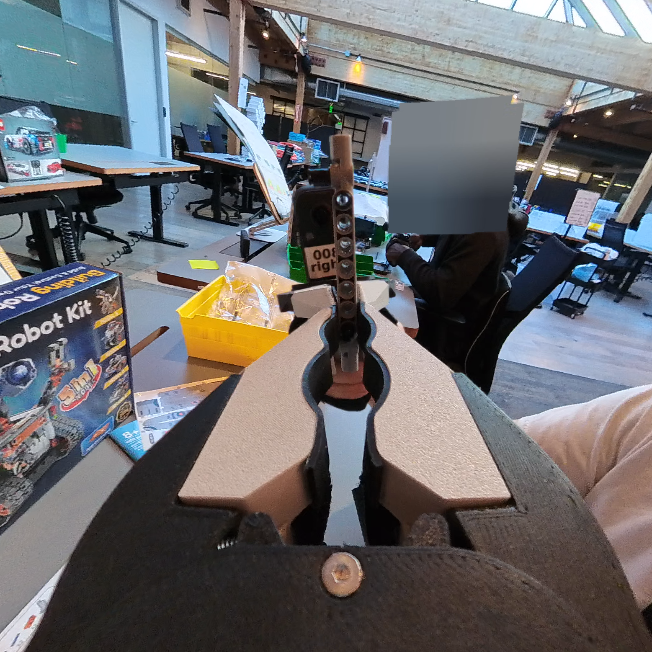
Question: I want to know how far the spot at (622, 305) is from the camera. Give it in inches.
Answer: 173.8 inches

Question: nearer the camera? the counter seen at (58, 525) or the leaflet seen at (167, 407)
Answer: The counter

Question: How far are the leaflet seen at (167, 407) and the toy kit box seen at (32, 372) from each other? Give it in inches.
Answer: 8.7 inches

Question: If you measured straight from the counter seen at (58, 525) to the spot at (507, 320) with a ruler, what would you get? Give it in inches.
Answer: 50.2 inches

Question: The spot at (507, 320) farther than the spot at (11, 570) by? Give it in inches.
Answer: 33.7 inches

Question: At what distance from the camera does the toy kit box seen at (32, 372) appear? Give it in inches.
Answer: 13.6 inches

